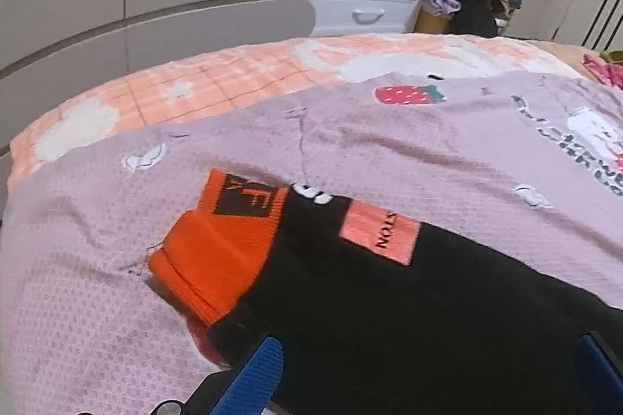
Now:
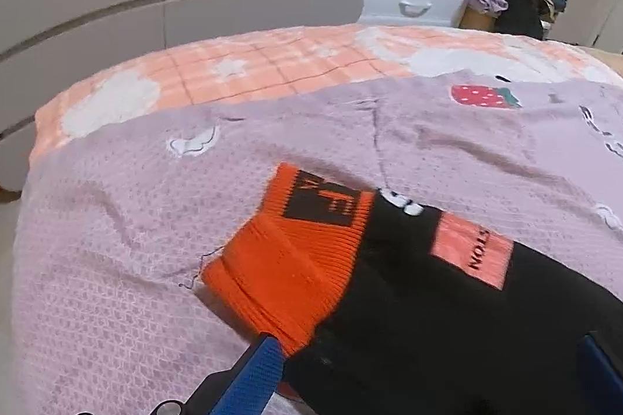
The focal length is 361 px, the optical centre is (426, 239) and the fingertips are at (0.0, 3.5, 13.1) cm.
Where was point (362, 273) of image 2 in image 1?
[278, 256]
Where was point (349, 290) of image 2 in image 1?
[266, 270]
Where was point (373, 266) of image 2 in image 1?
[288, 249]
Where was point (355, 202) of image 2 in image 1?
[272, 197]
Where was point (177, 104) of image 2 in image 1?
[132, 127]
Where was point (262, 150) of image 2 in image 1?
[200, 160]
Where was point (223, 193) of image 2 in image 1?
[167, 198]
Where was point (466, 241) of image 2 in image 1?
[374, 224]
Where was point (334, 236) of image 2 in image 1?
[255, 226]
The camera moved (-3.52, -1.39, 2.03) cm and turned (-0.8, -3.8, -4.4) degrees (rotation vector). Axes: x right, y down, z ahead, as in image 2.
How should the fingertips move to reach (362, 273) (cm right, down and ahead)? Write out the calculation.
Same point in image 1: (278, 256)
Lens distortion: too large to triangulate
Estimated depth ≈ 15.1 cm
Right of the camera = (x − centre x) × depth / focal length = (362 − 426) × 15.1 / 361 = -2.7 cm
Down from the camera = (y − centre y) × depth / focal length = (273 − 239) × 15.1 / 361 = 1.4 cm
Offset = (right, down, depth) − fingertips = (-2.7, 1.4, 15.1) − (0.0, 3.5, 13.1) = (-2.7, -2.1, 2.0) cm
Between the fingers? no
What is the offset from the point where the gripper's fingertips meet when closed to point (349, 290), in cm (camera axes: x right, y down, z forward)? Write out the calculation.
Same point in image 1: (266, 270)
Lens distortion: too large to triangulate
Estimated depth ≈ 14.3 cm
Right of the camera = (x − centre x) × depth / focal length = (349 − 426) × 14.3 / 361 = -3.1 cm
Down from the camera = (y − centre y) × depth / focal length = (290 − 239) × 14.3 / 361 = 2.0 cm
Offset = (right, down, depth) − fingertips = (-3.1, 2.0, 14.3) − (0.0, 3.5, 13.1) = (-3.1, -1.5, 1.2) cm
Between the fingers? no
